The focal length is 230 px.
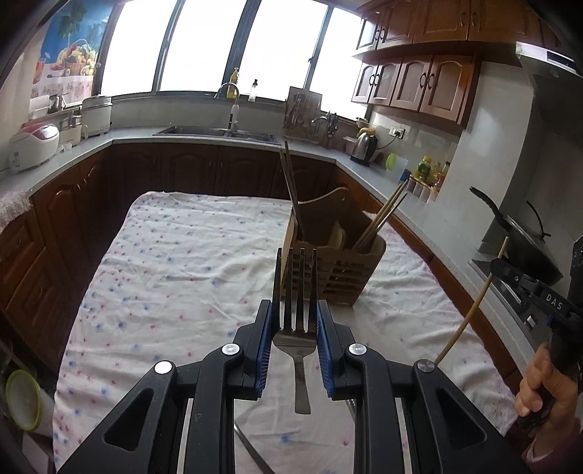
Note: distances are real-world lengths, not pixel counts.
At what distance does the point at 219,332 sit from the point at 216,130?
5.141ft

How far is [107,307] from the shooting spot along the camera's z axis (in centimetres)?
25.0

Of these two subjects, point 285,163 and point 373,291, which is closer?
point 285,163

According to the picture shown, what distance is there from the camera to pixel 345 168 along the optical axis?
122.8cm

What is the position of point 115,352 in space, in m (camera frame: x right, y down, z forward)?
(-0.236, 0.148, 0.201)

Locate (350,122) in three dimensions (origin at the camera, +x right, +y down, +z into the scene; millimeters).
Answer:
(519, -1025, 1777)

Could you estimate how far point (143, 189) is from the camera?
1.17m

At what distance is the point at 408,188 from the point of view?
116.1 centimetres

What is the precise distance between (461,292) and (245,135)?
1535 mm

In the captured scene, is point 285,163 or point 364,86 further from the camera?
point 364,86

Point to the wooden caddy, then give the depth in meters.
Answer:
(338, 270), 0.344 meters

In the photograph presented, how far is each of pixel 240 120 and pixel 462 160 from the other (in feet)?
5.12

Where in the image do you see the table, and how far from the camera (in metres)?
(173, 277), 0.345 metres

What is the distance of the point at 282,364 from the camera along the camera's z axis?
0.27m

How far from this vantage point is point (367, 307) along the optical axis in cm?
39.5

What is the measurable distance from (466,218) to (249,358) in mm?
1053

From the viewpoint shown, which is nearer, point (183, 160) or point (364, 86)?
point (183, 160)

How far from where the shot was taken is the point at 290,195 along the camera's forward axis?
0.33 meters

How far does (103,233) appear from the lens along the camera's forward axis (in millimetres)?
1053
